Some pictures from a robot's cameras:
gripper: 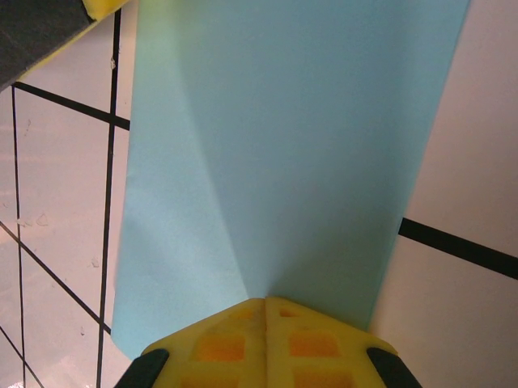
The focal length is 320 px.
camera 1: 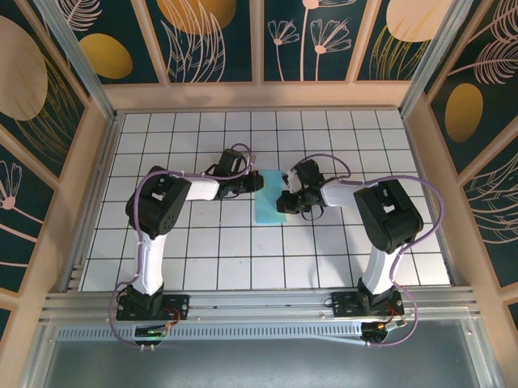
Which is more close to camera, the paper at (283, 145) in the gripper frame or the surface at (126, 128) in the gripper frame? the paper at (283, 145) in the gripper frame
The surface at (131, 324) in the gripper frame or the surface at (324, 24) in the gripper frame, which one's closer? the surface at (324, 24) in the gripper frame
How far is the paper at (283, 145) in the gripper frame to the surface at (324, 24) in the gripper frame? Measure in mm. 29 millimetres
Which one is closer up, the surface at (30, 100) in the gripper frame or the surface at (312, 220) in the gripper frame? the surface at (312, 220) in the gripper frame
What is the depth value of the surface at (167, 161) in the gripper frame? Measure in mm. 111 millimetres
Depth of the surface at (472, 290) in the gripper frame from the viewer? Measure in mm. 63 millimetres
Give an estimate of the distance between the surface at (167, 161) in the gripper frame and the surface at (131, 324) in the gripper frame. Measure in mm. 79 millimetres
